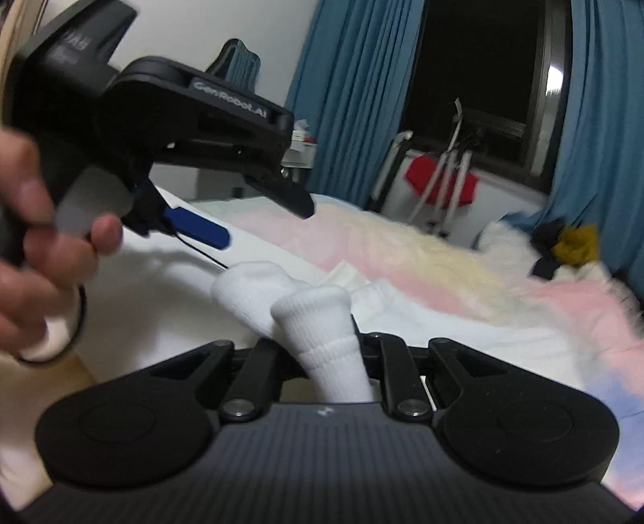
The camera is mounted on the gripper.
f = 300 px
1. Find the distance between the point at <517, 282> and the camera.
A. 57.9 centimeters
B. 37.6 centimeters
A
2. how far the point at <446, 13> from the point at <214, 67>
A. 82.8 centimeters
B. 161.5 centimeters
B
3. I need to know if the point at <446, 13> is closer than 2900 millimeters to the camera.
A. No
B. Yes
B
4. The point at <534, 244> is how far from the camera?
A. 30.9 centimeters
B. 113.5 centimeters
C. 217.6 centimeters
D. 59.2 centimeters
B
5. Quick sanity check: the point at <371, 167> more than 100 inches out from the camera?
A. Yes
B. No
B
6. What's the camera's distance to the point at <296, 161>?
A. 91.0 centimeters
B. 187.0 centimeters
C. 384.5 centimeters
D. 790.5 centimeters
B
